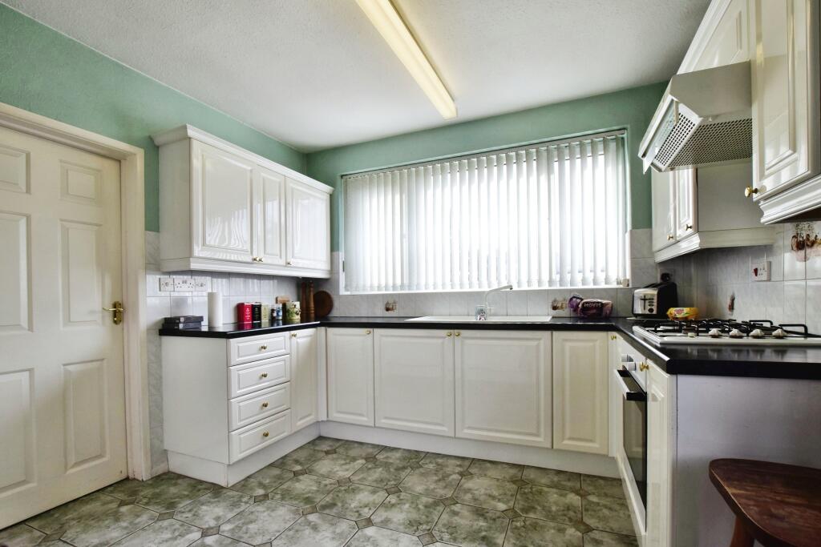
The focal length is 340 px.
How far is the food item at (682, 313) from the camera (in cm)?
205.0
